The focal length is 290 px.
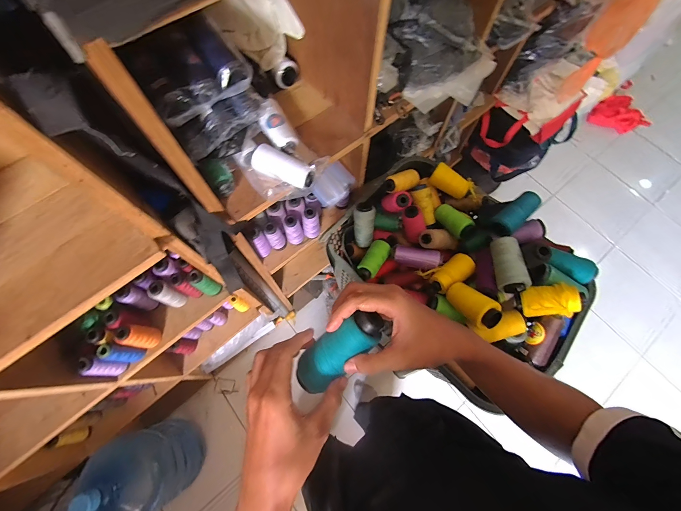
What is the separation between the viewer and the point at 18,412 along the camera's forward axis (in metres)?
0.625

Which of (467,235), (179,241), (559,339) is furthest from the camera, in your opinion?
(467,235)

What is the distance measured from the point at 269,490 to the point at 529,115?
4.312ft

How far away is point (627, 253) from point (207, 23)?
2065mm

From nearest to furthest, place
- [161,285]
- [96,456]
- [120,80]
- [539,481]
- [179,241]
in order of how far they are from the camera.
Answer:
[120,80] → [539,481] → [179,241] → [161,285] → [96,456]

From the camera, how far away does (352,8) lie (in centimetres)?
41.6

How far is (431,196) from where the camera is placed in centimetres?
75.4

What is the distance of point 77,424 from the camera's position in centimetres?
85.5

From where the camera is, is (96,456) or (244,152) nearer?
(244,152)

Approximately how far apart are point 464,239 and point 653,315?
142.9 centimetres

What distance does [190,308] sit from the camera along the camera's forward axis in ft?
2.459

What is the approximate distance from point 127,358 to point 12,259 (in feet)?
1.003

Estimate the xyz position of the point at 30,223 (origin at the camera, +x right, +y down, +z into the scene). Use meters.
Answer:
(-0.490, -0.051, 0.457)

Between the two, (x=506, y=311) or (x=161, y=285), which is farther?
(x=161, y=285)

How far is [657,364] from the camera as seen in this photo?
134.0 cm

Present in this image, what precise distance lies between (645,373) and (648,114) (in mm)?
1692

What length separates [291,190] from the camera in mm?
524

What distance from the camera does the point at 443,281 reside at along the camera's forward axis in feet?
2.063

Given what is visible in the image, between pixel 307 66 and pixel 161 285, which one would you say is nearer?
pixel 307 66

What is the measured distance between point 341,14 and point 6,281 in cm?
63.6

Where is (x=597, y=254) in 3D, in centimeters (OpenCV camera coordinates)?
(142.0, -0.3, 159.5)

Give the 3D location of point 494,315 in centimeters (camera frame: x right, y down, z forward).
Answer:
(29.4, 11.4, 55.1)

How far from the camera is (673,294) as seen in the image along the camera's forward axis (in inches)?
56.59
